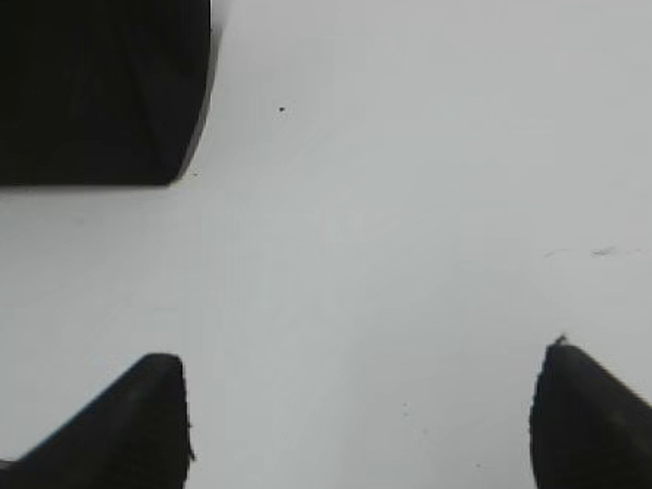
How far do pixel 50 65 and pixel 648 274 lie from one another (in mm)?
327

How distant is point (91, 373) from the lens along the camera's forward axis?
0.366 m

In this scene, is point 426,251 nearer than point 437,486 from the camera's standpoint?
No

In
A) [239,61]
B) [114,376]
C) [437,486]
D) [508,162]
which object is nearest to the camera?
[437,486]

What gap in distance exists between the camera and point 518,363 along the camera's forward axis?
13.91 inches

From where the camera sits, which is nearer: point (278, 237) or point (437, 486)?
point (437, 486)

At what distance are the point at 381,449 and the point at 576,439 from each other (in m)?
0.245

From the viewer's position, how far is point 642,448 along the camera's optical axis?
0.083 m

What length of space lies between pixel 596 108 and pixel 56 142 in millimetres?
320

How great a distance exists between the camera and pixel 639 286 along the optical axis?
14.73 inches

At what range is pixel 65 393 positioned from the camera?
14.19 inches

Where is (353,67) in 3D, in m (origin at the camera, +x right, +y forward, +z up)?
(0.019, 0.482, 0.118)

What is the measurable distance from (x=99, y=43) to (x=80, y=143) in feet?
0.206

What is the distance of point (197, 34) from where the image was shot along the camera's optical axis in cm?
46.1

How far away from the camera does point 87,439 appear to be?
0.297 feet

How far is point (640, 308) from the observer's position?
0.367 meters

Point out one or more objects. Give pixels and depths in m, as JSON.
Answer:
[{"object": "bag", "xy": [59, 64], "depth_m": 0.375}]

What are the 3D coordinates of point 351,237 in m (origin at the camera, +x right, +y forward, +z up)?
(0.014, 0.403, 0.004)
